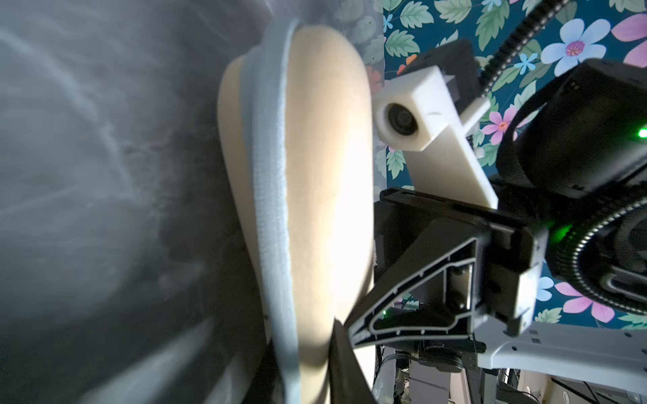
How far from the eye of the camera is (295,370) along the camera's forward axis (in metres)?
0.07

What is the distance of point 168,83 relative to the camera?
64 millimetres

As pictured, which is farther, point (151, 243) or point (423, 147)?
point (423, 147)

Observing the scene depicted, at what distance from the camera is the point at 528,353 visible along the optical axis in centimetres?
27.9

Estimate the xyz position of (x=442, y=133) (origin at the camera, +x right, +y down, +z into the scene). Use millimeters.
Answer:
(62, -32, 108)

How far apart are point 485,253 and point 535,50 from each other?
598 mm

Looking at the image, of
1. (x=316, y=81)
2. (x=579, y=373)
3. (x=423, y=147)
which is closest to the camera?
(x=316, y=81)

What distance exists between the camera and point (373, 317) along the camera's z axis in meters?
0.09

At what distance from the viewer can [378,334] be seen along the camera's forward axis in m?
0.10

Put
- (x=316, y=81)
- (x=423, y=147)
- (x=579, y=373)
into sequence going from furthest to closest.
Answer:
1. (x=579, y=373)
2. (x=423, y=147)
3. (x=316, y=81)

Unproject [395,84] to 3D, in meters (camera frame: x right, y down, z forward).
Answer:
(0.039, -0.053, 0.107)

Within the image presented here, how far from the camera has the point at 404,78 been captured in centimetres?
10.7

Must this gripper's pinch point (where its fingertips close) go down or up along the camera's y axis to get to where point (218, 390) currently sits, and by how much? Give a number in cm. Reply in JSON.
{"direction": "down", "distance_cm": 1.9}

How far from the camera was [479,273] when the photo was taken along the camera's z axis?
0.340 ft

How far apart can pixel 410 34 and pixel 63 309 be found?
684 mm

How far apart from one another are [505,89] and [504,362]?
50.6 centimetres

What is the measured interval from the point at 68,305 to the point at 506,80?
70.2 cm

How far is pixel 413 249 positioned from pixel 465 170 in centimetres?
4.7

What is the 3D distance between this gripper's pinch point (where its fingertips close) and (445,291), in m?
0.07

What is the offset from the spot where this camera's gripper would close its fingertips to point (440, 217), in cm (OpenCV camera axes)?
(6.6, -4.4, 2.1)

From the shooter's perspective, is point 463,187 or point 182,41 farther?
point 463,187

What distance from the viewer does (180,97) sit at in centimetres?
6.8

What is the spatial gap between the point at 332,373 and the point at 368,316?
0.03 meters

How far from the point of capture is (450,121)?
0.335 feet

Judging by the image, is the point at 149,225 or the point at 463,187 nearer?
the point at 149,225

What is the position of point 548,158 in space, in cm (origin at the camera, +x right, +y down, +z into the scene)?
(13.8, -2.5, 13.1)

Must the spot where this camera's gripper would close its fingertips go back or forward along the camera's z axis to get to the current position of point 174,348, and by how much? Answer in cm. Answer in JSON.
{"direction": "back", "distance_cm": 2.4}
